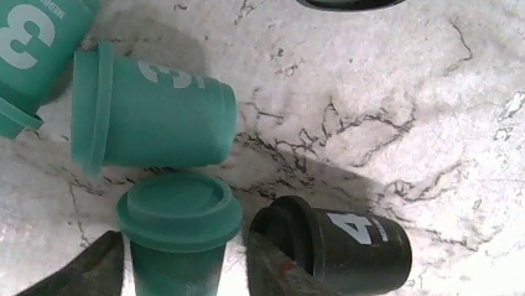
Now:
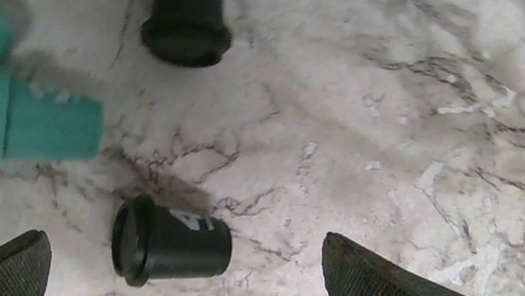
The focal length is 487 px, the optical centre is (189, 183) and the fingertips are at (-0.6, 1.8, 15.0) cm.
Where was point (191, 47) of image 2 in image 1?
out of view
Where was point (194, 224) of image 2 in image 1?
[364, 235]
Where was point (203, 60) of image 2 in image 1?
out of view
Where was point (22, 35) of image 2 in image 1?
out of view
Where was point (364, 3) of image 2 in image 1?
out of view
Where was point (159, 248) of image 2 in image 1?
[326, 273]
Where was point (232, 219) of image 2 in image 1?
[403, 207]
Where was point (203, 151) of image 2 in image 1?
[366, 124]
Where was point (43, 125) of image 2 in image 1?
[160, 116]
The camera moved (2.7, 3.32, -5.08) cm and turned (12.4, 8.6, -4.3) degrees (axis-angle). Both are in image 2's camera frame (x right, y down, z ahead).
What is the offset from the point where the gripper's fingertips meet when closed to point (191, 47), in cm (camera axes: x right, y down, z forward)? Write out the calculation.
Match in image 1: out of view, so can't triangulate
Depth by eye ~ 18.5 cm
Right of the camera = (x - centre x) * depth / focal length = (191 - 189) * 18.5 / 487 = 0.1 cm
Down from the camera = (y - centre y) * depth / focal length = (47 - 183) * 18.5 / 487 = -5.2 cm
From the fingertips = (right, down, depth) - fingertips = (0.1, -5.2, 18.5) - (-0.6, 1.8, 15.0) = (0.7, -7.0, 3.5) cm
Would closing now pinch that exact spot? no
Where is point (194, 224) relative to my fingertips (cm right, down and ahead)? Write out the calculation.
Match in image 1: (364, 235)
Lens distortion: small
Without the rotation = (364, 235) rotated by (-12.4, -8.6, 4.3) degrees = (283, 352)
Shift in y = 352 - 224 = 128 px
Pixels from centre = 352 - 183 = 169 px
Depth = (focal length * move down - pixels from centre * move ahead) / shift = (487 * 3.32 - 169 * (-5.08)) / 128 = (1616.84 - (-858.52)) / 128 = 2475.36 / 128 = 19.3 cm
Right of the camera = (x - centre x) * depth / focal length = (194 - 189) * 19.3 / 487 = 0.2 cm
Down from the camera = (y - centre y) * depth / focal length = (224 - 183) * 19.3 / 487 = 1.6 cm
From the fingertips = (right, down, depth) - fingertips = (0.2, 1.6, 19.3) - (-0.6, 1.8, 15.0) = (0.8, -0.2, 4.3) cm
Would closing now pinch that exact spot? no
